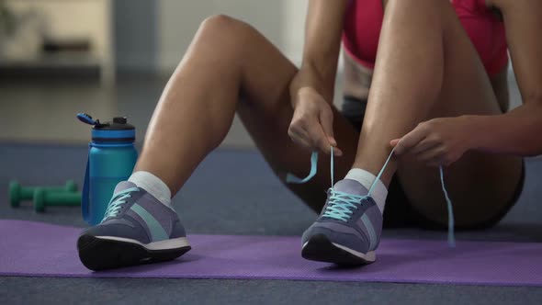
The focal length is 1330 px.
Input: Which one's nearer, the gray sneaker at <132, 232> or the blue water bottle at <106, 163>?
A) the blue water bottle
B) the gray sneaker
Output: B)
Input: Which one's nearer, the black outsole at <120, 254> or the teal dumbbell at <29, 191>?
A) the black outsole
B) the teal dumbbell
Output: A)
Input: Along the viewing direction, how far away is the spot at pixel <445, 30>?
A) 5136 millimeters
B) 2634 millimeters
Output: B)
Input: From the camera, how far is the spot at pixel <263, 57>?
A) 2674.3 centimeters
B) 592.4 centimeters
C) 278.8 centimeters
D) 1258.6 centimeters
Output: C)
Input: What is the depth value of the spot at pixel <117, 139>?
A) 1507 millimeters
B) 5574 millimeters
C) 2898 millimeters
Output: C)
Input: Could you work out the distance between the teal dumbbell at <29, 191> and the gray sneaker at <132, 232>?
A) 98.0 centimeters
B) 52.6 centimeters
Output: A)
